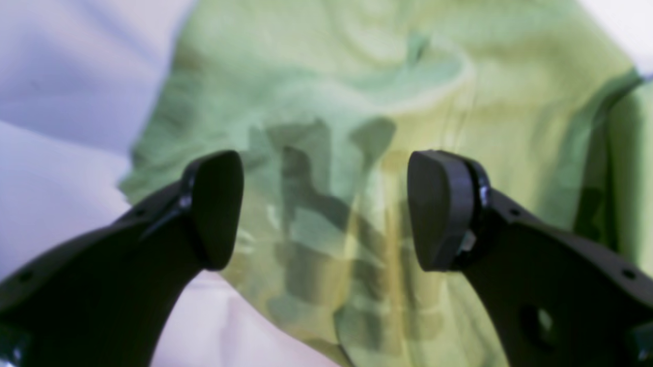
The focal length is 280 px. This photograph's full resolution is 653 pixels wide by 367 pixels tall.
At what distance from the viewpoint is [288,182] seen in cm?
15.8

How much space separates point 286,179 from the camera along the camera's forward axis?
6.20 inches

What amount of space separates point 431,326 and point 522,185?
0.097 m

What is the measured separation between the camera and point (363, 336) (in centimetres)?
17.1

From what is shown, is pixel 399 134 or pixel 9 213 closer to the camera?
pixel 399 134

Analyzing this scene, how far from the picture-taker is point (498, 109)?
5.29 inches

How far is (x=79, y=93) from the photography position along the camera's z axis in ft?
0.550

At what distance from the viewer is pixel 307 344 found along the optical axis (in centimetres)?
18.3

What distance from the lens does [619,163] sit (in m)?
0.130

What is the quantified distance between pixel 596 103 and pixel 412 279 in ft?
0.409

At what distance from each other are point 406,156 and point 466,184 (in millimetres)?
72

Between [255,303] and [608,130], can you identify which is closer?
[608,130]

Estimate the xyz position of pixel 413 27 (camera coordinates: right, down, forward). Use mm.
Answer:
(42, -75, 135)

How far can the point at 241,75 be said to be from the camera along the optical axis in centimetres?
15.2

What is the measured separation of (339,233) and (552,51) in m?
0.134

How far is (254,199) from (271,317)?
7.9 cm

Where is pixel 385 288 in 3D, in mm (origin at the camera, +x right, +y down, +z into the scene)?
(34, 61, 162)

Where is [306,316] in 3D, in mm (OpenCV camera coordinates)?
(-12, 82, 174)

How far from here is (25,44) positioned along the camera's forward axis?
160 mm

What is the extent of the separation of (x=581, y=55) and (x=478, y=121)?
5.0cm
